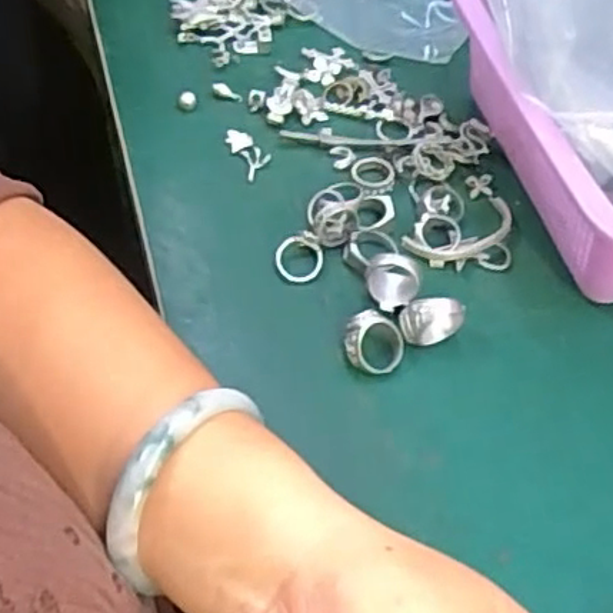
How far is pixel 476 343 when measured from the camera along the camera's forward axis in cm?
38.6

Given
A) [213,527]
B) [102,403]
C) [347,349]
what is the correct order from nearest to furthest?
[213,527] < [102,403] < [347,349]

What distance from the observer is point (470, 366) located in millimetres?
379

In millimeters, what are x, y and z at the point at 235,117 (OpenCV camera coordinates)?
(-40, -107, 451)

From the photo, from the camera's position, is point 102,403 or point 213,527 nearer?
point 213,527

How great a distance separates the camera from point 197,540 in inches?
9.40

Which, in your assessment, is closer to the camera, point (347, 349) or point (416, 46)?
point (347, 349)

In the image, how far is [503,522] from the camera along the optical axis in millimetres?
340

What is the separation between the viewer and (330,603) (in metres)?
0.21

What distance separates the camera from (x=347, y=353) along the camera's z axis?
36.5 centimetres

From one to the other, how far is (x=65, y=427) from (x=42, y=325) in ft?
0.12

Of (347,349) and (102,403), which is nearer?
(102,403)

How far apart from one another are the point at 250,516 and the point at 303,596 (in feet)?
0.09

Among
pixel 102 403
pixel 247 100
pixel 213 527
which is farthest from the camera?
pixel 247 100

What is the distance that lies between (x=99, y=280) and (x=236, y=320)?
0.324ft

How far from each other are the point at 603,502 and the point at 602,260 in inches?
4.12

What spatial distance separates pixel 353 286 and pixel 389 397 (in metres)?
0.06

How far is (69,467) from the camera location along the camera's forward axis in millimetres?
261

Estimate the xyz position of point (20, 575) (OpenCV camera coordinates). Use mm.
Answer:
(-66, 62, 192)

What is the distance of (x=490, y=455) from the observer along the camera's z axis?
0.35 meters

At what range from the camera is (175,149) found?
0.43 m

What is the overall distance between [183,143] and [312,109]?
77 millimetres

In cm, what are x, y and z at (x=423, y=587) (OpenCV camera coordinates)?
(3.0, 7.1, 21.3)
